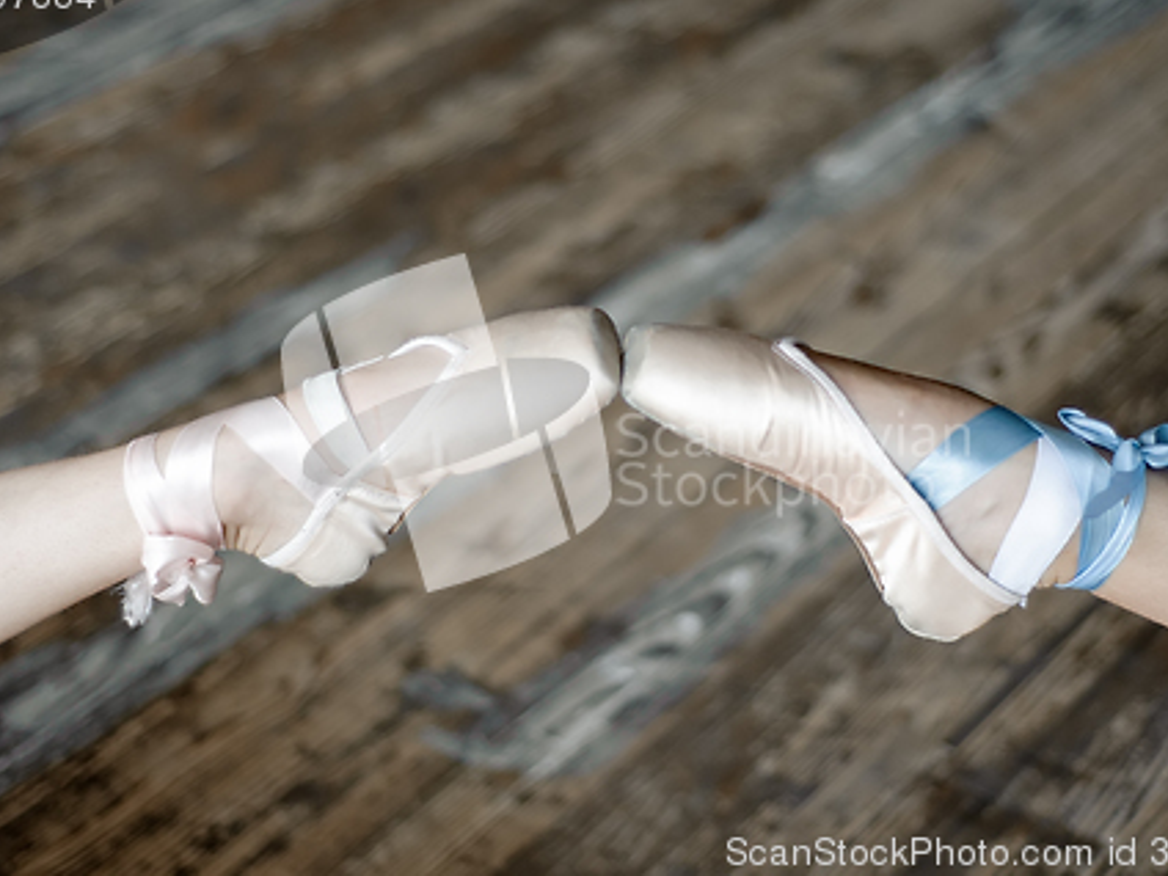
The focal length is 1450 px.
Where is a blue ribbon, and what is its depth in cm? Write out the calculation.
Location: (1125, 486)
Endpoints: (1070, 588), (1161, 425)
Size in the image = √((1161 − 1070)² + (588 − 425)²) = 187 px
Actual size ≈ 8.7 cm
Depth = focal length × actual size / size in the image = 1450 × 8.7 / 187 = 67.5 cm
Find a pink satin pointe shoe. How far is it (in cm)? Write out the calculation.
Location: (937, 480)
Endpoints: (629, 376), (1130, 541)
Size in the image = √((1130 − 629)² + (541 − 376)²) = 527 px
Actual size ≈ 24.7 cm
Depth = focal length × actual size / size in the image = 1450 × 24.7 / 527 = 68.0 cm
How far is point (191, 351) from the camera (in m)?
0.871
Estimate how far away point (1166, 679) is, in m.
0.847
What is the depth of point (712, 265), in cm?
91.1
